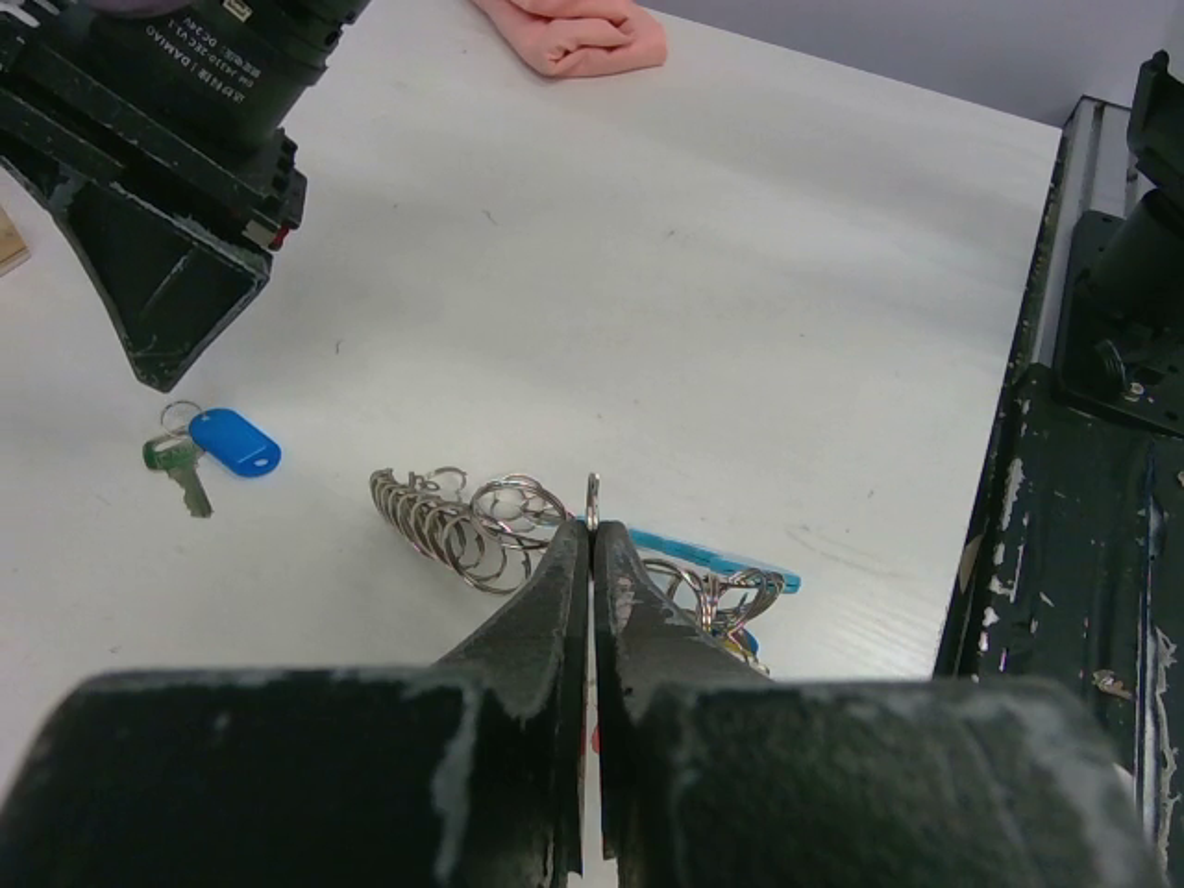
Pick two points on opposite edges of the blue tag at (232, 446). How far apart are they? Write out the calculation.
True size: about 2.1 cm
Edge pixels: (220, 462), (249, 424)
Size in pixels = sqrt((249 - 220)^2 + (462 - 424)^2) = 48 px
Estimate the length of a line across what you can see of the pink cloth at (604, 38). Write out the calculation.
True size: about 13.1 cm
Edge pixels: (504, 38), (665, 38)
Size in pixels = 665 - 504 = 161 px
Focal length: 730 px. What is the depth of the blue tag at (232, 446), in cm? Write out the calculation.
Depth = focal length * true size / size in pixels = 730 * 2.1 / 48 = 31.9 cm
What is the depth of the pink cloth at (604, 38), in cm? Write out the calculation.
Depth = focal length * true size / size in pixels = 730 * 13.1 / 161 = 59.4 cm
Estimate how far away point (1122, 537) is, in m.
0.320
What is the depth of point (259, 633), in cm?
26.5
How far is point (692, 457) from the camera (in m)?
0.334
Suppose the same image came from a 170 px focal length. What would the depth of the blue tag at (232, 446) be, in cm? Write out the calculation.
Depth = focal length * true size / size in pixels = 170 * 2.1 / 48 = 7.4 cm
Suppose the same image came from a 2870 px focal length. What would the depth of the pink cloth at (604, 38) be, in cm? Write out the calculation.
Depth = focal length * true size / size in pixels = 2870 * 13.1 / 161 = 233.5 cm
